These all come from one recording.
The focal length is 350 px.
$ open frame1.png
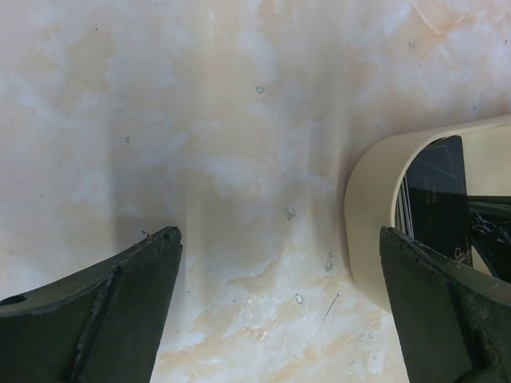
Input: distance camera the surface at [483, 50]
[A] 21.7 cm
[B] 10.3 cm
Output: A
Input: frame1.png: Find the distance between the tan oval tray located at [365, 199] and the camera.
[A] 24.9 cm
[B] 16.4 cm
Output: B
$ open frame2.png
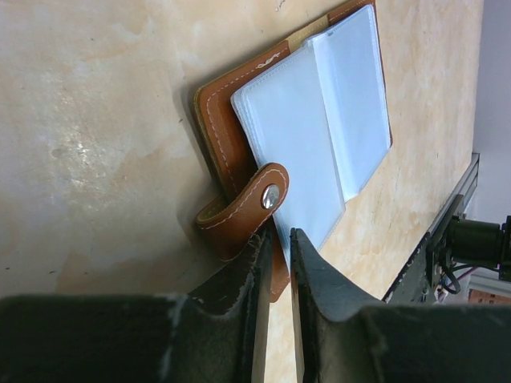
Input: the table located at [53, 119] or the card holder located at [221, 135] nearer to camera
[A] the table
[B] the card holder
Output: A
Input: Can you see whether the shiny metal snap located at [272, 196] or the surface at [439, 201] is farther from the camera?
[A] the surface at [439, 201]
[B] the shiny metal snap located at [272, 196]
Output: A
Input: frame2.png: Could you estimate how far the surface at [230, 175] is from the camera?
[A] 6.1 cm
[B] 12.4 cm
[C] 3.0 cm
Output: B
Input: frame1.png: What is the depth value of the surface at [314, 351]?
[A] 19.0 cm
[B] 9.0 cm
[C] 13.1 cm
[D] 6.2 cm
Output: A
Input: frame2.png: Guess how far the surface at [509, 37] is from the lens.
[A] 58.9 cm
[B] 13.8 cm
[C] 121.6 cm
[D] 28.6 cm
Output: A
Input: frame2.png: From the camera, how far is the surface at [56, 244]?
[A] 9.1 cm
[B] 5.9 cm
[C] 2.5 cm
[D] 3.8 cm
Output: A
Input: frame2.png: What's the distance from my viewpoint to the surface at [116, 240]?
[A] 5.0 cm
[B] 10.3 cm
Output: B
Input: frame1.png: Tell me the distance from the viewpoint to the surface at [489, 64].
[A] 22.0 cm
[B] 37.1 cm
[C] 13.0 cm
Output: A
